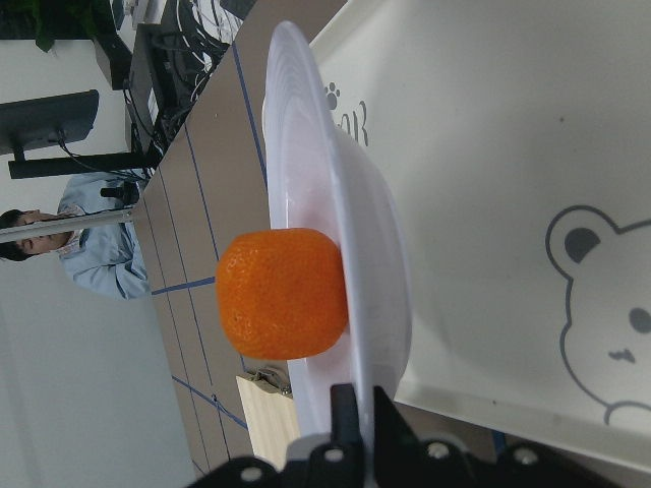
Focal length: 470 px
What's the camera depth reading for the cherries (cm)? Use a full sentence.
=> I can't spot any cherries.
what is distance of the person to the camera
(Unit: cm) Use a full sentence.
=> The image puts the person at a depth of 177.0cm.
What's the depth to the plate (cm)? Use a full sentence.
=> The distance between the lens and the plate is 13.5cm.
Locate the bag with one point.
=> I don't see any bag in this image.
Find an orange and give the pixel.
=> x=283, y=293
